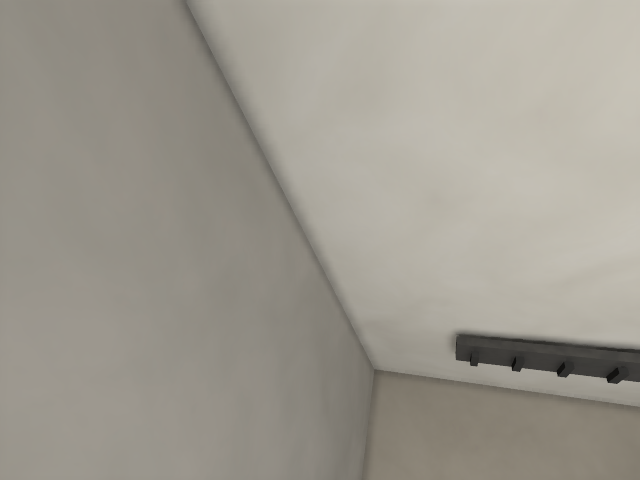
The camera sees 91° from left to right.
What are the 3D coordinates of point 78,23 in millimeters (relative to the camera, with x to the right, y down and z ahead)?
(-263, -236, 345)

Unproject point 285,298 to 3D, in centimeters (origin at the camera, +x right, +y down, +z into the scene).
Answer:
(-8.6, 14.6, 79.0)

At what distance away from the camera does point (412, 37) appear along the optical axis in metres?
0.46

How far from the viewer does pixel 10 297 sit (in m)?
0.29

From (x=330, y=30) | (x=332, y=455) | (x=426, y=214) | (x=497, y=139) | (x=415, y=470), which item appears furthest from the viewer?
(x=415, y=470)

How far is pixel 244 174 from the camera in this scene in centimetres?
63.1

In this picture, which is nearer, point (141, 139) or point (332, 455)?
point (141, 139)

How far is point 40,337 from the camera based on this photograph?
0.31 metres

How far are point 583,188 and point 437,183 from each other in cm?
25.9

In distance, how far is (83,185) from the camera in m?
0.35

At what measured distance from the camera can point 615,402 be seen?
138.4 centimetres

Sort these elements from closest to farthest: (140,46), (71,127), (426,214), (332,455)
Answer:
(71,127), (140,46), (426,214), (332,455)

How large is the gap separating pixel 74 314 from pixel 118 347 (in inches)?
2.78

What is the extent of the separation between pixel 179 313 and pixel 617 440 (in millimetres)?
1827

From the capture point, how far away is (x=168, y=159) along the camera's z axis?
45.7cm

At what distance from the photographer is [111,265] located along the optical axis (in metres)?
0.38

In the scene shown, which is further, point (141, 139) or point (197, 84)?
point (197, 84)

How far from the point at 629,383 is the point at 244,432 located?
4.784ft

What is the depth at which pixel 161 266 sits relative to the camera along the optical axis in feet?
1.46

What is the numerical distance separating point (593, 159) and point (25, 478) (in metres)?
0.87

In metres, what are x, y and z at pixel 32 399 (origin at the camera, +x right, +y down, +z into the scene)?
(-0.276, 0.153, 0.304)

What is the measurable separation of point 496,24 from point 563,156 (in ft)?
0.88
